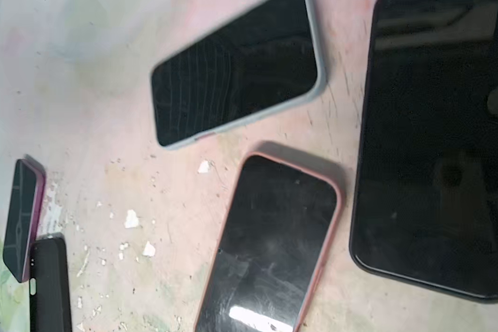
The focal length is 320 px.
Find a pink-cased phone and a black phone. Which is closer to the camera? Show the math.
Pink-cased phone: pixel (268, 273), depth ≈ 21.6 cm
Black phone: pixel (450, 131), depth ≈ 15.8 cm
Compare the depths: 15.8 < 21.6
Closer to the camera: black phone
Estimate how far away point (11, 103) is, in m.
0.48
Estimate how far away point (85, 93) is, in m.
0.36
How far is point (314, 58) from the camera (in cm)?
19.7
